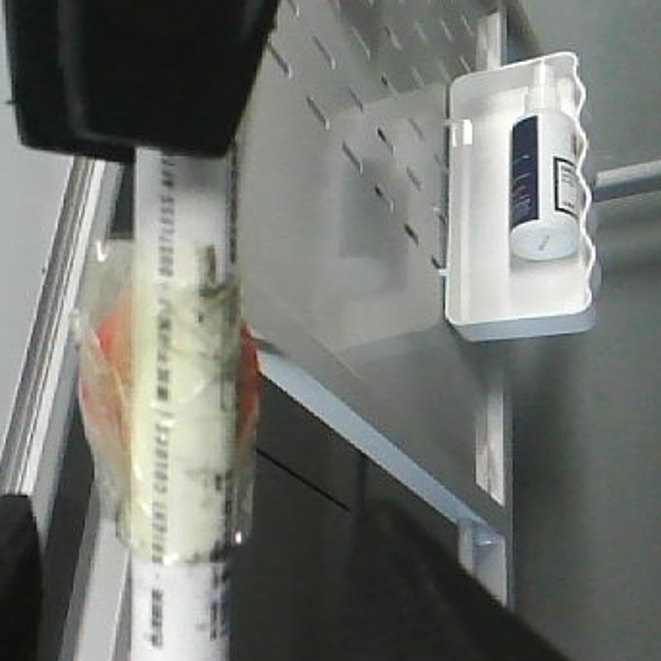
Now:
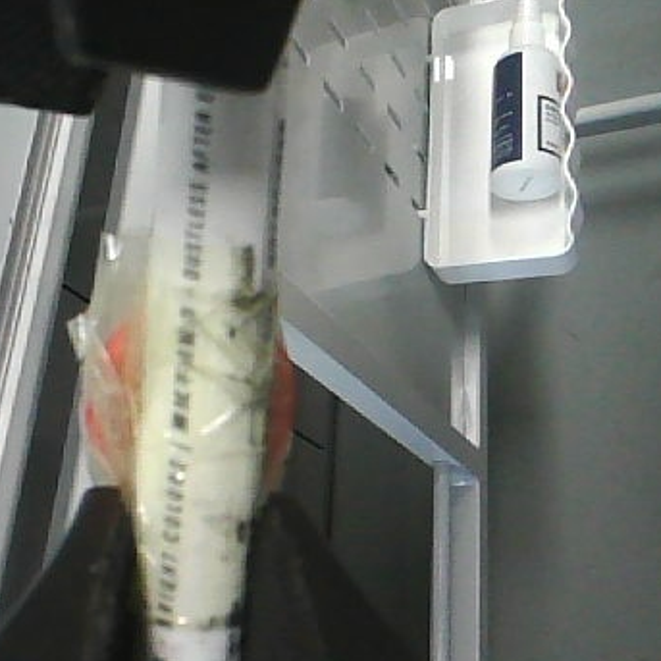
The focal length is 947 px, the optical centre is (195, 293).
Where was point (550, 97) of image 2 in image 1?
[566, 159]
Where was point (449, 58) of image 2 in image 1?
[468, 123]
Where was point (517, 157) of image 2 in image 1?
[534, 216]
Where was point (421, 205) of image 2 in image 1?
[441, 263]
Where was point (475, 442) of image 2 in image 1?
[499, 500]
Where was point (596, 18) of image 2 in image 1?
[616, 84]
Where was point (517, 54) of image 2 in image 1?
[533, 118]
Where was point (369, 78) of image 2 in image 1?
[387, 141]
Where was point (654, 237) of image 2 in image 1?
out of view
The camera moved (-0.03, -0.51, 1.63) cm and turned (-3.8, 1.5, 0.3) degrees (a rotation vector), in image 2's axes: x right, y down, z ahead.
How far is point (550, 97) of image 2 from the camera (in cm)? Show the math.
Same point in image 1: (566, 159)
Lens distortion: small
Corrected for the turn = (566, 159) rotated by (3.8, -1.5, -0.3) degrees = (541, 94)
Disparity in x = 541 - 550 = -9 px, too small to triangulate
Depth by eye ~ 57.5 cm
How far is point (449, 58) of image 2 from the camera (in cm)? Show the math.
Same point in image 1: (468, 123)
Lens distortion: small
Corrected for the turn = (468, 123) rotated by (3.8, -1.5, -0.3) degrees = (444, 57)
Disparity in x = 444 - 449 = -5 px, too small to triangulate
Depth by eye ~ 64.3 cm
